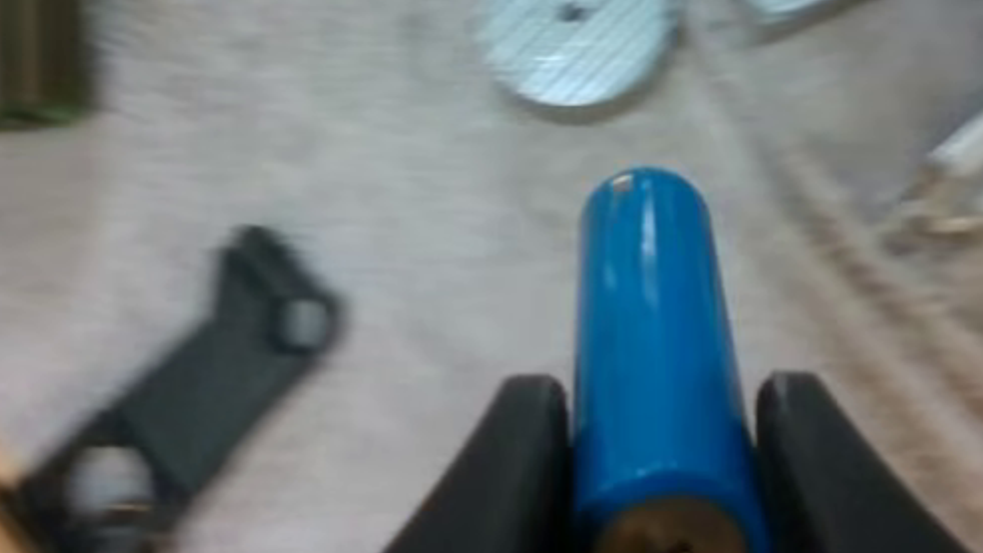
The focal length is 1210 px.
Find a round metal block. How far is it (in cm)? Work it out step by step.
Location: (578, 14)
Edge pixels: (486, 13), (674, 13)
Size in pixels = 674 - 486 = 188 px
True size ≈ 4.9 cm
Distance = focal length · true size / size in pixels = 1210 · 4.9 / 188 = 31.5 cm
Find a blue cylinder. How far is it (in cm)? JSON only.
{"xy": [658, 420], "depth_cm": 10.0}
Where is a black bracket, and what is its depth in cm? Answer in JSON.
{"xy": [104, 506], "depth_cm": 32.4}
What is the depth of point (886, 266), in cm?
32.2
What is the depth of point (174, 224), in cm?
33.9
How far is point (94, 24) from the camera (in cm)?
35.1
